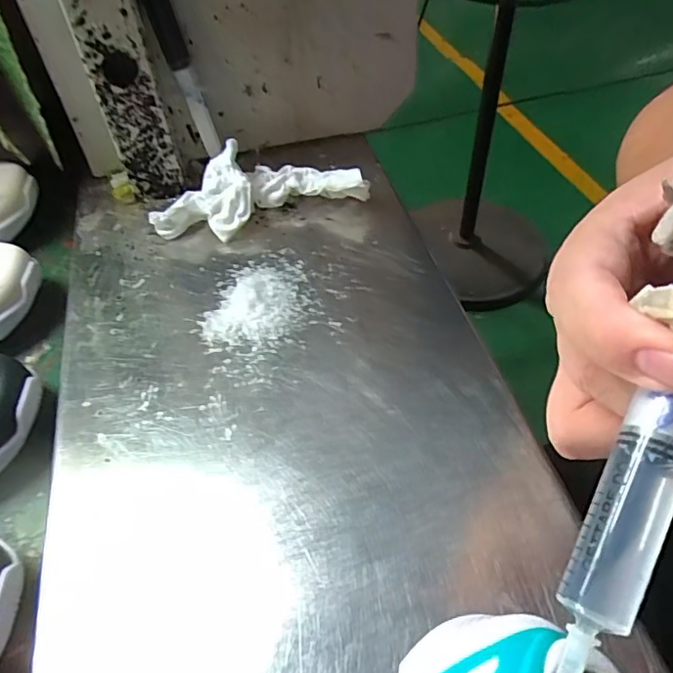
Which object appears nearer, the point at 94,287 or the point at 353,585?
the point at 353,585

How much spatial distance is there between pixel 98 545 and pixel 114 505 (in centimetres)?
1.9

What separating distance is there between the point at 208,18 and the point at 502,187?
45.43 inches

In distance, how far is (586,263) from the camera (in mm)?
155

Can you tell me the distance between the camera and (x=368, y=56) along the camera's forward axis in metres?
0.410

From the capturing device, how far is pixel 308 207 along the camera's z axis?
0.400m

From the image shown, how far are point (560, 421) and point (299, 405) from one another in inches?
5.64

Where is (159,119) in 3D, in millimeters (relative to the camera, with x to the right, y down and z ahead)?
(-119, -147, 369)

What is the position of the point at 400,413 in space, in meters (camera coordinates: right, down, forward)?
(0.033, 0.040, 0.284)

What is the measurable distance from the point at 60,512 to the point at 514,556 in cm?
21.0

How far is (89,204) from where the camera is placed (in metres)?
0.407

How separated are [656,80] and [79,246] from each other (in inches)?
82.82

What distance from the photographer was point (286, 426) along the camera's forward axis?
0.282m

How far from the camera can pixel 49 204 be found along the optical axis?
0.442 m

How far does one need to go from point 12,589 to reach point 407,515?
6.90 inches

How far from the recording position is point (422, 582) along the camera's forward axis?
0.232 m

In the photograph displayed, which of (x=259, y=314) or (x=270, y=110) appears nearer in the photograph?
(x=259, y=314)

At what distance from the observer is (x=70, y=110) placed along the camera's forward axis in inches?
15.14

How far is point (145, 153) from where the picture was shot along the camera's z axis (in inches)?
15.08

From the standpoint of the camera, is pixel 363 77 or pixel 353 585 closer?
pixel 353 585

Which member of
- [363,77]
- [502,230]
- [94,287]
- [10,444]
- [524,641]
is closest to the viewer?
[524,641]

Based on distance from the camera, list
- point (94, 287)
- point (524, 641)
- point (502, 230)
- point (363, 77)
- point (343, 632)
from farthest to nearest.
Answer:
1. point (502, 230)
2. point (363, 77)
3. point (94, 287)
4. point (343, 632)
5. point (524, 641)

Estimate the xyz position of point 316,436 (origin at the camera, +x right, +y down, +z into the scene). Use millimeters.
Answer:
(-10, 51, 277)
